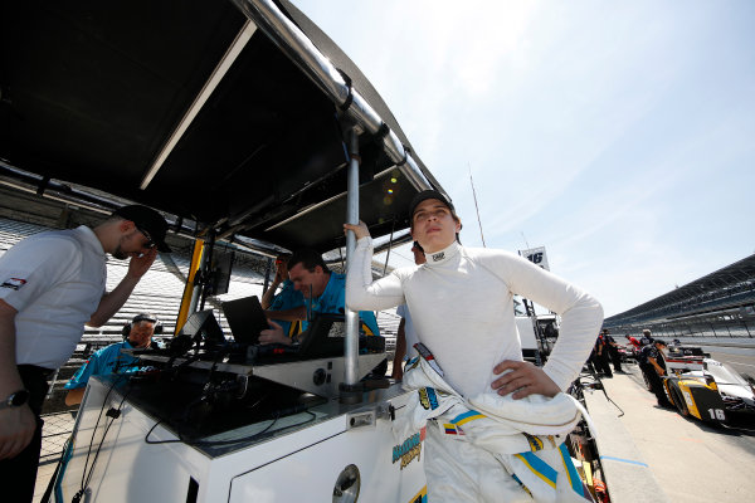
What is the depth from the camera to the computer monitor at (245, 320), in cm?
162.5
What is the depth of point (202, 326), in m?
1.689
